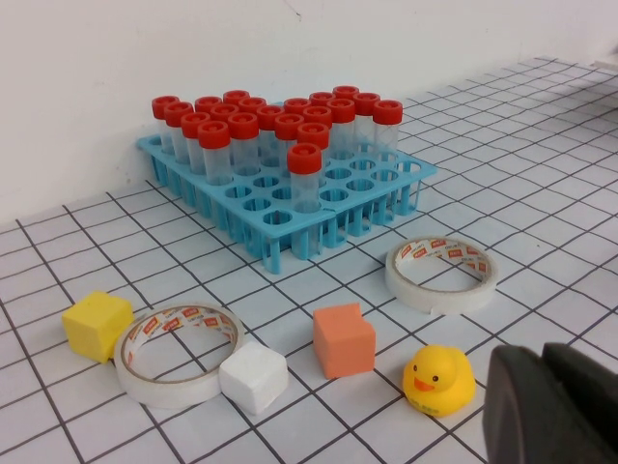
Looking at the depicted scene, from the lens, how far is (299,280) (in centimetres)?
52.4

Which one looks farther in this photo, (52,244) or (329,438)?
(52,244)

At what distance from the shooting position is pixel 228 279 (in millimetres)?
528

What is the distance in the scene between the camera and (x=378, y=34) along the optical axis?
867 mm

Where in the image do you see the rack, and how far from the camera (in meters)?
(286, 209), 0.528 meters

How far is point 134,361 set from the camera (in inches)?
17.22

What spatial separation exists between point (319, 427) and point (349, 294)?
0.145m

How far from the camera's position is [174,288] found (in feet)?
1.701

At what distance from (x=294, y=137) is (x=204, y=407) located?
26.8 cm

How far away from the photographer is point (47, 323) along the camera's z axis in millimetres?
480

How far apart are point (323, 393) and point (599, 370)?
0.321 m

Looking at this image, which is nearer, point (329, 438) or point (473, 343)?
point (329, 438)

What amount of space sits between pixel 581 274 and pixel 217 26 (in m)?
0.480

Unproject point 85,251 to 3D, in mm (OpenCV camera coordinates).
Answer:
(-219, 14, 573)

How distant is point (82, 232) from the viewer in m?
0.607

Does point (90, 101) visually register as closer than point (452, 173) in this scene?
Yes

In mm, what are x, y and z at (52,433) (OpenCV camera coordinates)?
(-167, 127, 383)

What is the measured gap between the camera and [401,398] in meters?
0.402
